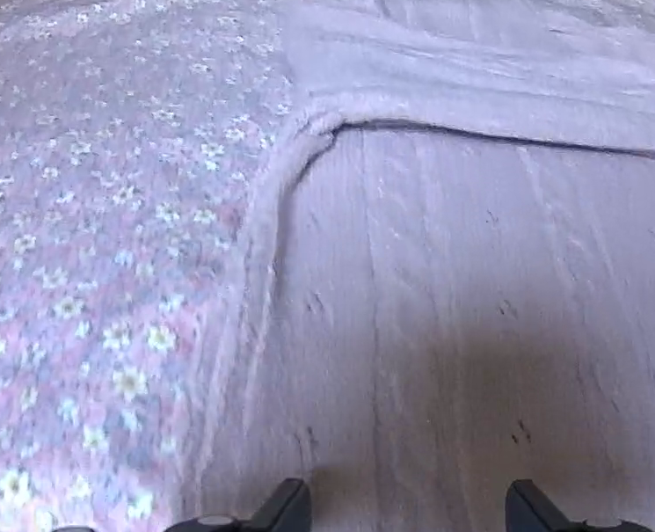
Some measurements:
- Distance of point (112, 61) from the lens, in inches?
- about 15.5in
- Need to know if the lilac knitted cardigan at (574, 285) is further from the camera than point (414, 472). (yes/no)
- yes
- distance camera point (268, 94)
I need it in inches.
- about 13.8in
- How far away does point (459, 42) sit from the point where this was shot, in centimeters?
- about 40.4cm
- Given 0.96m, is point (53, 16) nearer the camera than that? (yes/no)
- yes
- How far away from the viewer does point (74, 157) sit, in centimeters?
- about 30.6cm
